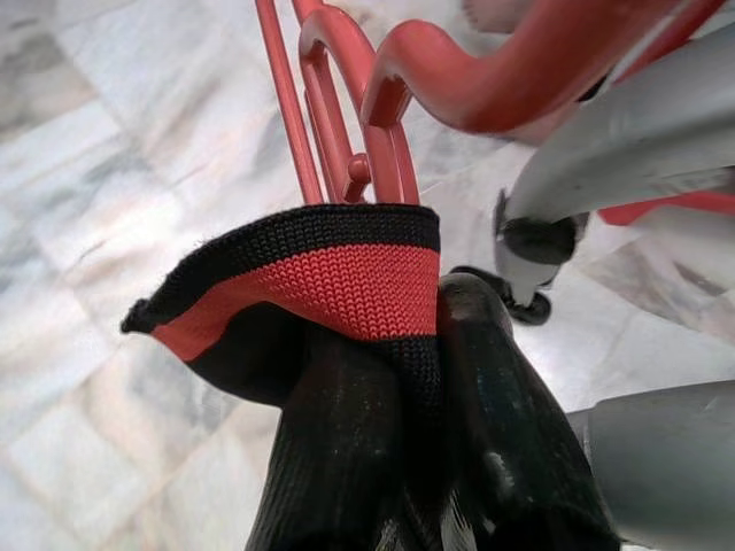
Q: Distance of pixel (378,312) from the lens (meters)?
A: About 0.066 m from the camera.
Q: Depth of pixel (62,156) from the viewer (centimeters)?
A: About 96.8 cm from the camera.
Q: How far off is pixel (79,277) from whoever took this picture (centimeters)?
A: I'd say 90.3 cm.
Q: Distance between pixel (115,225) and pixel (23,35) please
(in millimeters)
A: Roughly 532 mm.
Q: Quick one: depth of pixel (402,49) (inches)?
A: Looks like 2.8 in.
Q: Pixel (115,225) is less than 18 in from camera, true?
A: no
